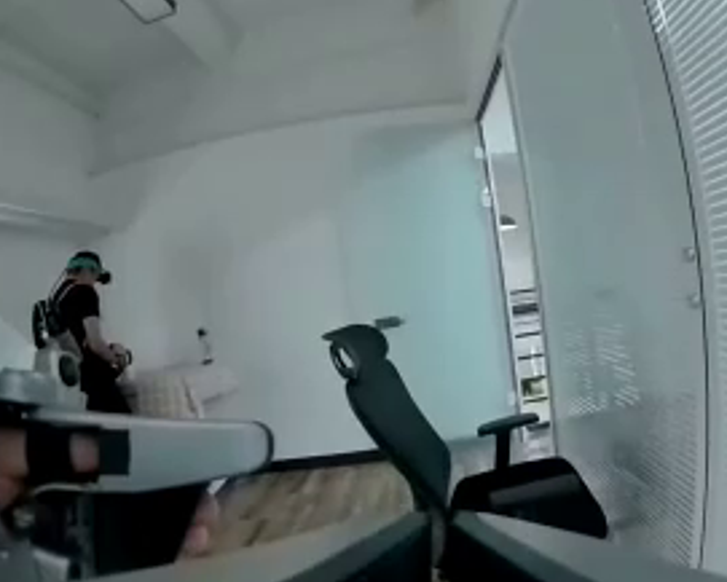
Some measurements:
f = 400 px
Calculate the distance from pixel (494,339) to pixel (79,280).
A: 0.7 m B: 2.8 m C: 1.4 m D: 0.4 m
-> B: 2.8 m
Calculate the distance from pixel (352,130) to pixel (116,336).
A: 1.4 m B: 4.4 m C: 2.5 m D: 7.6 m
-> C: 2.5 m
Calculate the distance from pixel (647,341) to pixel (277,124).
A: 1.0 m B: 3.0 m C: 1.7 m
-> B: 3.0 m
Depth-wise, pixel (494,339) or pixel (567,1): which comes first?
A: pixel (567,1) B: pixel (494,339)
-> A: pixel (567,1)
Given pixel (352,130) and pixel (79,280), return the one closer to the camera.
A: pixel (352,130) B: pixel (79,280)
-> B: pixel (79,280)
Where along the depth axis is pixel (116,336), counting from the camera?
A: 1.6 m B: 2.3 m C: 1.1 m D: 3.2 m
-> D: 3.2 m
